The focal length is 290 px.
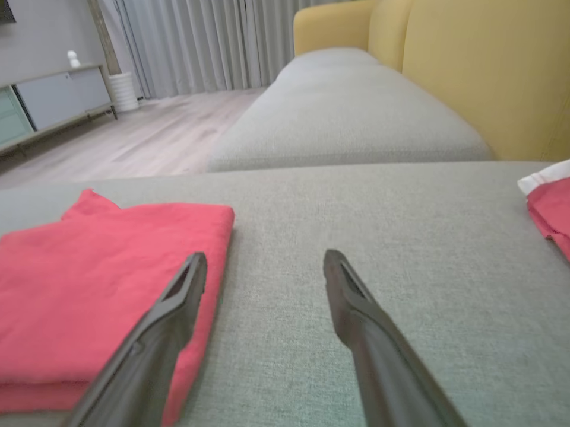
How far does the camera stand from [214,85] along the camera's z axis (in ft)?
11.732

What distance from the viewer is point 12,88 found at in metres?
1.774

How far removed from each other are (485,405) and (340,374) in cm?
6.6

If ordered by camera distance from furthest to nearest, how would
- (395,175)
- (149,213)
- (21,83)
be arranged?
(21,83) > (395,175) > (149,213)

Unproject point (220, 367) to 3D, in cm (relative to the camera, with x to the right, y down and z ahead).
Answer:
(-3.5, 8.5, 15.2)

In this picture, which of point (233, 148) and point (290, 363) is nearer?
point (290, 363)

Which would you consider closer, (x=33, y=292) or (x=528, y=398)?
(x=528, y=398)

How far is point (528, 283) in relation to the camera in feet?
0.629

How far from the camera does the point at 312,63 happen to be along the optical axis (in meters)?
1.603

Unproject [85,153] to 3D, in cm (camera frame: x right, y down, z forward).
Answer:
(-135.9, -41.1, 191.5)

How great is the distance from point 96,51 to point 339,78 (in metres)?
3.052

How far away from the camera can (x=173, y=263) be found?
177 millimetres

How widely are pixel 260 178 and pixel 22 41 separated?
9.844 feet

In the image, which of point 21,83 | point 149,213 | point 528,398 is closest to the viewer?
point 528,398

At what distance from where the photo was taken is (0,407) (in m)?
0.131

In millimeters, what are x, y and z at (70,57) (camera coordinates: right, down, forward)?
(-1900, -1395, 2500)

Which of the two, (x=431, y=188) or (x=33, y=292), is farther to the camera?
(x=431, y=188)

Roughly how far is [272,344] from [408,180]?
246mm

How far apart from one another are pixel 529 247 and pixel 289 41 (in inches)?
140.01

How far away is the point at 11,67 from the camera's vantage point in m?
2.060

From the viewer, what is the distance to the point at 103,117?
3006 millimetres

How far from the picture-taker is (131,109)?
3.081 meters

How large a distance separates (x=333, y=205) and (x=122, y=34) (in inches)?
165.92
